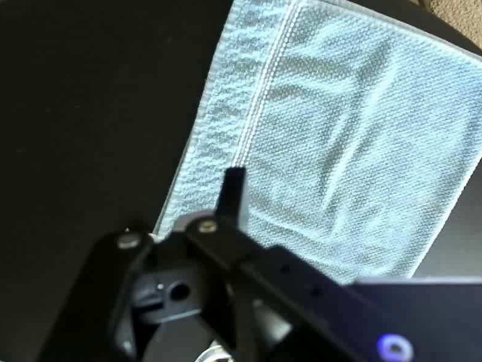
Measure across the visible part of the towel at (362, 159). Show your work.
Physical size ≈ 33.9 cm
Edge pixels: (200, 101), (459, 194)
Size in the image = √((459 - 200)² + (194 - 101)²) = 275 px
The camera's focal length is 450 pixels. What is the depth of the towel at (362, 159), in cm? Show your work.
Depth = focal length × physical size / size in the image = 450 × 33.9 / 275 = 55.5 cm
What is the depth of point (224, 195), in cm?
13.8
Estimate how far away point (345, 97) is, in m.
0.506
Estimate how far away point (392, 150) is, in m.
0.536
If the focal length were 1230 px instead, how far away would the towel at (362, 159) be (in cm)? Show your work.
Depth = focal length × physical size / size in the image = 1230 × 33.9 / 275 = 151.6 cm
